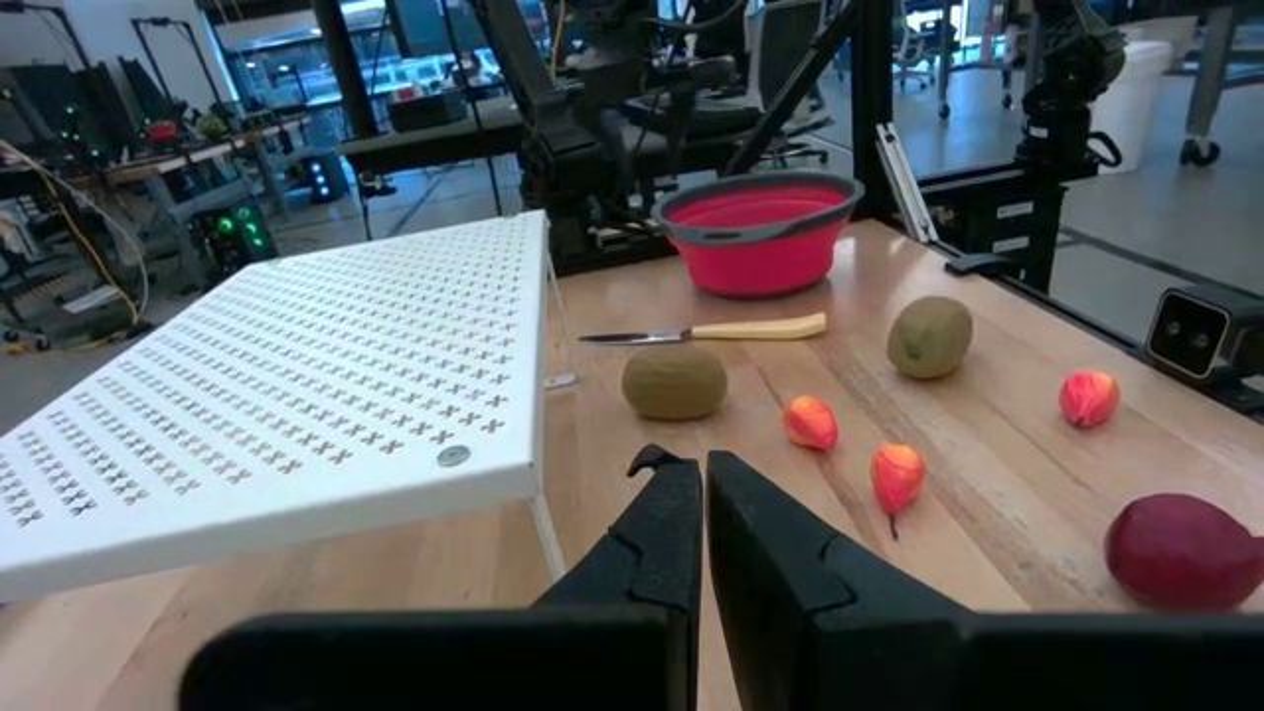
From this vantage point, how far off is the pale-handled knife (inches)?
The pale-handled knife sits about 20.4 inches away.
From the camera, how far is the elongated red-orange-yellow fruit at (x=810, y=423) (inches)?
I'd estimate 14.9 inches.
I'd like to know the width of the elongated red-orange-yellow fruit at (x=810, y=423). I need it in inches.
About 1.2 inches.
